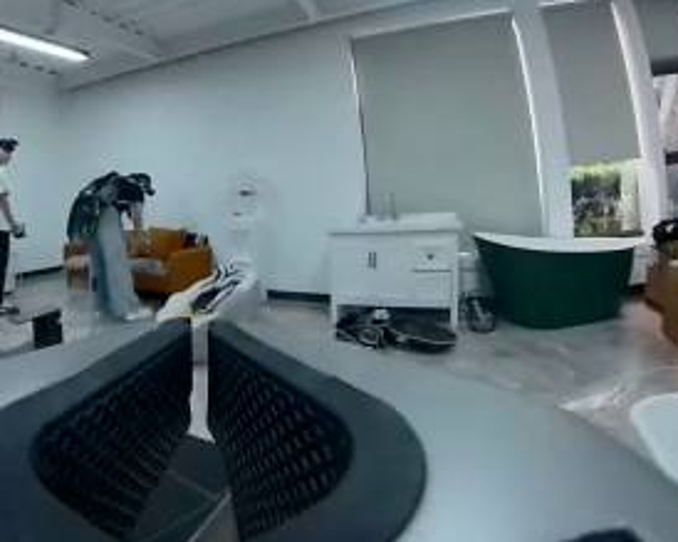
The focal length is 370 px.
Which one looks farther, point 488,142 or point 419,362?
point 488,142

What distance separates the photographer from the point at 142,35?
2845 mm

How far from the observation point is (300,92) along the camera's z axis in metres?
3.285

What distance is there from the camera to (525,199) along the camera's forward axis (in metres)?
3.274

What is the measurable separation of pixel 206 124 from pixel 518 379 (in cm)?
335.4

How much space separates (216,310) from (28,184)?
329.4 cm

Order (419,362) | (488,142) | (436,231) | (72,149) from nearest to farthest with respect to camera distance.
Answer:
(419,362), (436,231), (488,142), (72,149)

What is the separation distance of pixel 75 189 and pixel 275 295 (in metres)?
2.926

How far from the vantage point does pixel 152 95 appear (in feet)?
11.334

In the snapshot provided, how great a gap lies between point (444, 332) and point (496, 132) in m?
1.729

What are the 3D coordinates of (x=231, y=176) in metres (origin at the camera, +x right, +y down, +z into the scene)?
(-1.043, -0.906, 3.560)

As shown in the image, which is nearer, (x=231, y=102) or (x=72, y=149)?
(x=231, y=102)

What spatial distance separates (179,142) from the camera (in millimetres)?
3542

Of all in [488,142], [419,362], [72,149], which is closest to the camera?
[419,362]

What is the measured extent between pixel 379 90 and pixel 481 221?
4.761 ft

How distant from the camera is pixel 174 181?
365.3cm

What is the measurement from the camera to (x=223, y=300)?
8.035 feet

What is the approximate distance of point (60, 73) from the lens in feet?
11.326

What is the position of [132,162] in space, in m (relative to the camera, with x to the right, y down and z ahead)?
(-2.305, -1.145, 3.675)

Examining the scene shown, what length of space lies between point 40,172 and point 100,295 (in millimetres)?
2350

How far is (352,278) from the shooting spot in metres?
3.075

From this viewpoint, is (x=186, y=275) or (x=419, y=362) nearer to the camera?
(x=419, y=362)

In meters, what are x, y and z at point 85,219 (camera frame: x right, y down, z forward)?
(-1.906, -0.294, 2.431)
